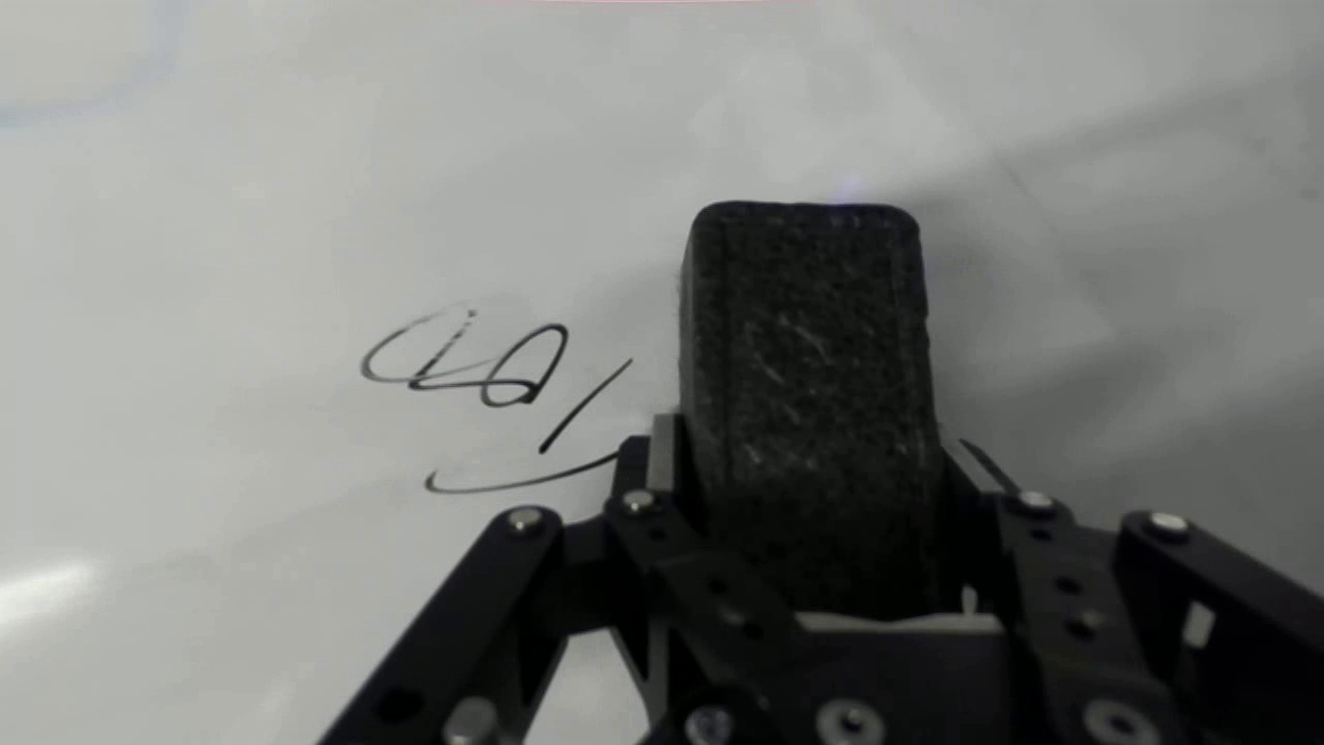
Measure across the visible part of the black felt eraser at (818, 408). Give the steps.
True size ≈ 4.8 cm
Edges: (683, 416), (933, 403)
Size in the image = sqrt((933 - 683)^2 + (416 - 403)^2) = 250 px
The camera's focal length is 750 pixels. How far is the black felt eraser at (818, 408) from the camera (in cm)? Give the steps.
Depth = focal length * true size / size in the image = 750 * 4.8 / 250 = 14.4 cm
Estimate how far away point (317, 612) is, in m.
0.146
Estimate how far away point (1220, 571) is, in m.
0.110
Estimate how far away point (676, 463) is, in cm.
13.9
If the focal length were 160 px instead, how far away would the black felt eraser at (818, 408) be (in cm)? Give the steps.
Depth = focal length * true size / size in the image = 160 * 4.8 / 250 = 3.1 cm
